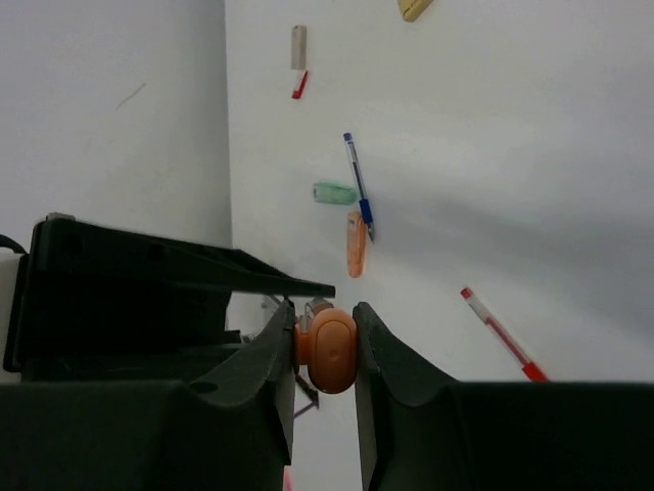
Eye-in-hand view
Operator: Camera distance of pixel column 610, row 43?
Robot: The depth of pixel column 610, row 43 is 0.255 m.
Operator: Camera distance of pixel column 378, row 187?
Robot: The depth of pixel column 378, row 187 is 0.462 m.
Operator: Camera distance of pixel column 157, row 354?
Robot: The depth of pixel column 157, row 354 is 0.195 m.
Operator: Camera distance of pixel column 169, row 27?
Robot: The depth of pixel column 169, row 27 is 0.770 m.
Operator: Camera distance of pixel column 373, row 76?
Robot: The depth of pixel column 373, row 76 is 0.439 m.
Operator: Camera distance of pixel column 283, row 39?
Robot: The depth of pixel column 283, row 39 is 0.580 m.
